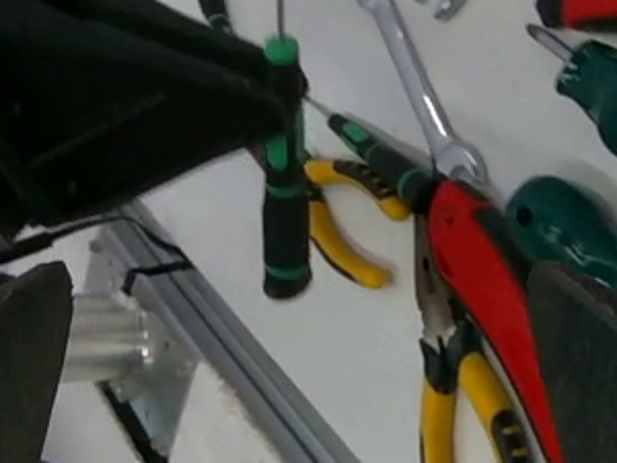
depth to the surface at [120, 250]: 0.663 m.
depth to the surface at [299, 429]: 0.469 m.
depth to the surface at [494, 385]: 0.347 m.
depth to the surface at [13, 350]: 0.121 m.
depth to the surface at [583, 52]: 0.295 m.
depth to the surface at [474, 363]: 0.353 m.
